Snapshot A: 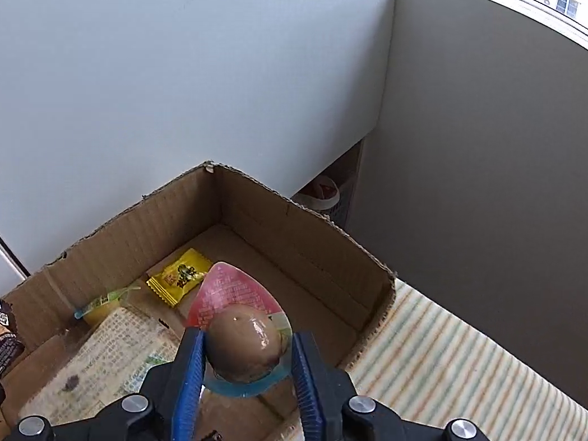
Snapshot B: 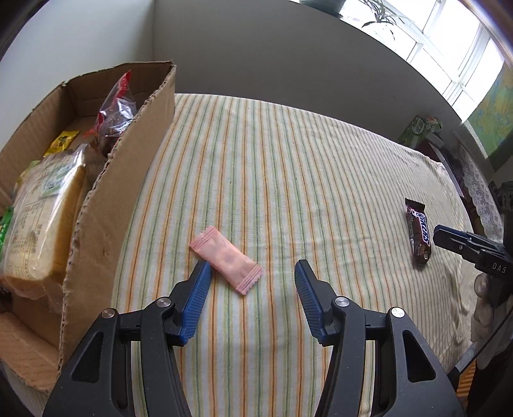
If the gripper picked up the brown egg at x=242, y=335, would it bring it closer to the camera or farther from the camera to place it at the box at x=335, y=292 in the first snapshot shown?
farther
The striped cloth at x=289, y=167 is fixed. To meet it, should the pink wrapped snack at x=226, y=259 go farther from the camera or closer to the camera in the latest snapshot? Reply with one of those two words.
farther
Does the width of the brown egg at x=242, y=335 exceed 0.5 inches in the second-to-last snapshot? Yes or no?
yes
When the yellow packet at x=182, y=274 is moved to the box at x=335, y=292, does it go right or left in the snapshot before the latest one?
right
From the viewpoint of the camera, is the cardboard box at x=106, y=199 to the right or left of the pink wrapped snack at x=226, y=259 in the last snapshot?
left
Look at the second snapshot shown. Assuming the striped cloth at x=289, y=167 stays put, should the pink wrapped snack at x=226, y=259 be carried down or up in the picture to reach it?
up
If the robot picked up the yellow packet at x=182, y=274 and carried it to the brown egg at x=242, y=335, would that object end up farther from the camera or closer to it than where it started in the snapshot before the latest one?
closer
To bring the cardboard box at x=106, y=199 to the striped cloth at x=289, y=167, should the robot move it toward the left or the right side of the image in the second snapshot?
right
